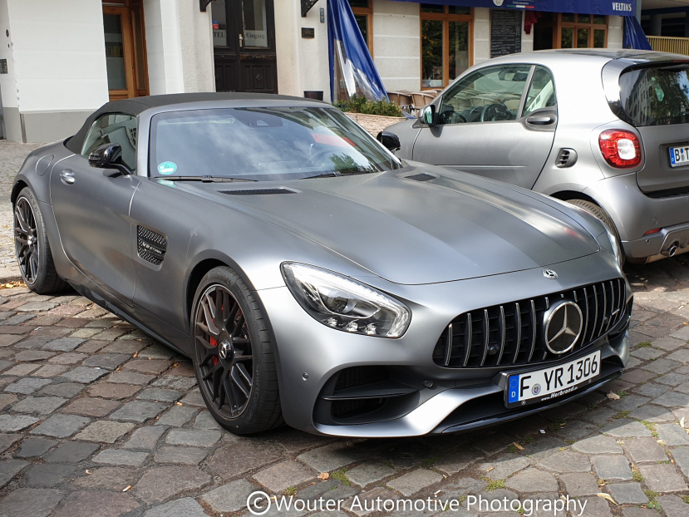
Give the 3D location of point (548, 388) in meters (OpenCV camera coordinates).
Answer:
(0.82, 0.53, 3.32)

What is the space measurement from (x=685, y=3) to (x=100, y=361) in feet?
78.2

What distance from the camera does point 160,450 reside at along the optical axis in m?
3.51

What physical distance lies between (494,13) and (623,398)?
56.0ft

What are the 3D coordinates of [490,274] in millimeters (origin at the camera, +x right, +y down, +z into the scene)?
(587, 65, 3307)

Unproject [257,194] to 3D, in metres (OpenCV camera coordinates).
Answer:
(-0.41, -0.30, 3.99)

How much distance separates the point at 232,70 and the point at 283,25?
130 cm

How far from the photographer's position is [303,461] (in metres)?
3.36

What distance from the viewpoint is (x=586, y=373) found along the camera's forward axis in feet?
11.4

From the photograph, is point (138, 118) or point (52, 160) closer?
point (138, 118)

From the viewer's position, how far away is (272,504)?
305 centimetres

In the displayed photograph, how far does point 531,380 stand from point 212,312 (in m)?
1.37

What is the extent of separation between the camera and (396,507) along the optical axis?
299cm

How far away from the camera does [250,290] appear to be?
11.0ft

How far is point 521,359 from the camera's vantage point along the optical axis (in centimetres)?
328

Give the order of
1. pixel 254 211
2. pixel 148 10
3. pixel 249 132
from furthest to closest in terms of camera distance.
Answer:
1. pixel 148 10
2. pixel 249 132
3. pixel 254 211

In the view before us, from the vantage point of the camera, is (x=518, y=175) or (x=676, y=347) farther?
(x=518, y=175)

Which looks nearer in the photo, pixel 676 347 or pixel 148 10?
pixel 676 347

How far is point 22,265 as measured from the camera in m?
6.00

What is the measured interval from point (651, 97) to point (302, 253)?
3550 mm

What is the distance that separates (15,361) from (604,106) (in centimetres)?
404

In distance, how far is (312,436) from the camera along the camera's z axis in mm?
3593

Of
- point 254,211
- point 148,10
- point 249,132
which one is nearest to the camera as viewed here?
point 254,211
